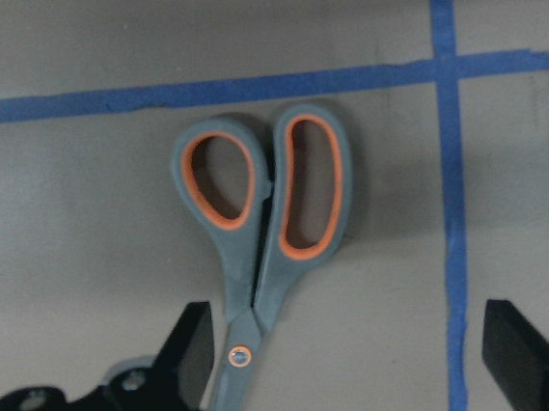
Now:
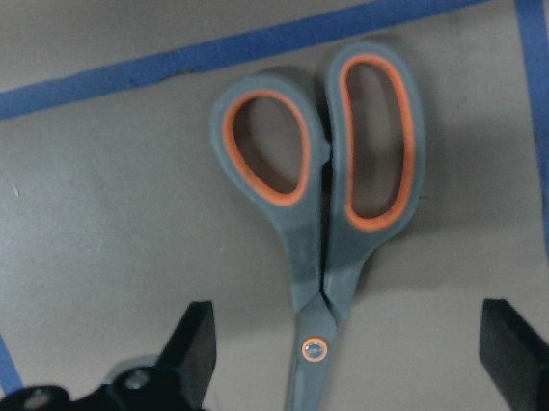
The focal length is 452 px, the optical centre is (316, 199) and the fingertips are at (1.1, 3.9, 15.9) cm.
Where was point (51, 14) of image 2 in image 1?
[43, 42]
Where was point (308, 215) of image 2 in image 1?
[246, 240]
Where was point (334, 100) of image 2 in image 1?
[279, 148]
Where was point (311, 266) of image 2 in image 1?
[245, 283]
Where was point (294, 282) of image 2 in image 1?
[229, 295]
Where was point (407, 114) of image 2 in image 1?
[339, 167]
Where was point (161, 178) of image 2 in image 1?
[123, 193]
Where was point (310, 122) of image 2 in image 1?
[257, 163]
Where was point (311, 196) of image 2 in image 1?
[251, 224]
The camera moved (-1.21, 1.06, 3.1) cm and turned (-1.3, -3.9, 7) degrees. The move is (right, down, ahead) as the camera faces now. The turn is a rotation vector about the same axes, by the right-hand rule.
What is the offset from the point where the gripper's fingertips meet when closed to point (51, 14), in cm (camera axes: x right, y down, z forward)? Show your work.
Match in image 1: (43, 42)
Lens distortion: small
Corrected for the turn = (43, 42) rotated by (1.3, 3.9, -7) degrees = (65, 68)
Shift in y = 68 - 14 = 54 px
Pixels from centre = 68 - 199 = -131 px
Depth = (focal length * move down - pixels from centre * move ahead) / shift = (452 * 1.06 - (-131) * 3.1) / 54 = (479.12 - (-406.1)) / 54 = 885.22 / 54 = 16.4 cm
Right of the camera = (x - centre x) * depth / focal length = (51 - 316) * 16.4 / 452 = -9.6 cm
Down from the camera = (y - centre y) * depth / focal length = (14 - 199) * 16.4 / 452 = -6.7 cm
From the fingertips = (right, down, depth) - fingertips = (-9.6, -6.7, 16.4) - (1.1, 3.9, 15.9) = (-10.7, -10.6, 0.5) cm
Would closing now pinch that exact spot? no
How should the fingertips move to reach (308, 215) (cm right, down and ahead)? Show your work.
Match in image 1: (246, 240)
Lens distortion: small
Corrected for the turn = (246, 240) rotated by (1.3, 3.9, -7) degrees = (282, 236)
Shift in x = 282 - 308 = -26 px
Pixels from centre = 282 - 316 = -34 px
Depth = (focal length * move right - pixels from centre * move ahead) / shift = (452 * (-1.21) - (-34) * 3.1) / (-26) = (-546.92 - (-105.4)) / (-26) = -441.52 / (-26) = 17.0 cm
Right of the camera = (x - centre x) * depth / focal length = (308 - 316) * 17.0 / 452 = -0.3 cm
Down from the camera = (y - centre y) * depth / focal length = (215 - 199) * 17.0 / 452 = 0.6 cm
From the fingertips = (right, down, depth) - fingertips = (-0.3, 0.6, 17.0) - (1.1, 3.9, 15.9) = (-1.4, -3.3, 1.1) cm
Would closing now pinch that exact spot? no
